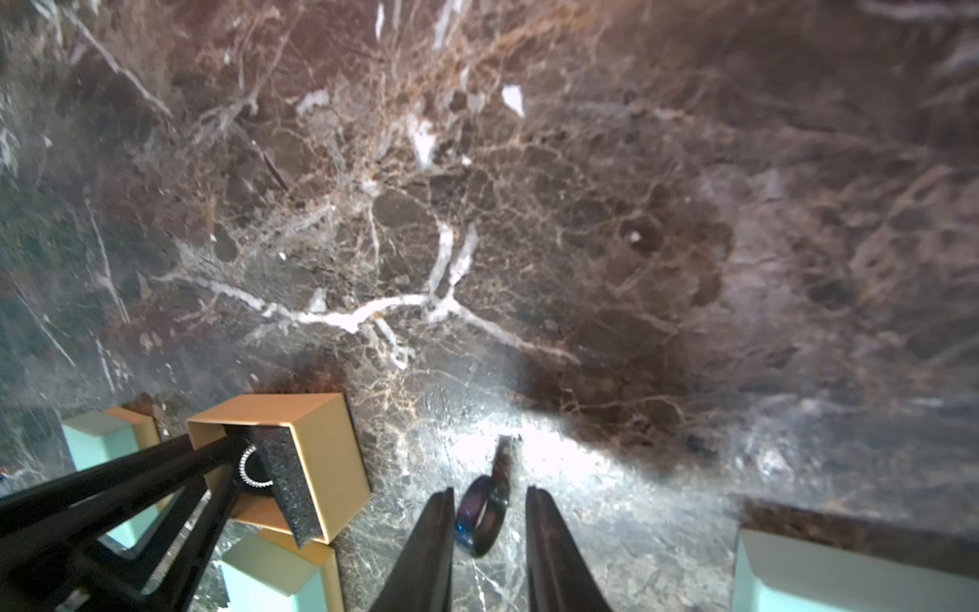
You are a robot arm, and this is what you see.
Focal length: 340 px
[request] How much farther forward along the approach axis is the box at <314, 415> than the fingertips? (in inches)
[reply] 1.7 inches
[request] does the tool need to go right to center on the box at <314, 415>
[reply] No
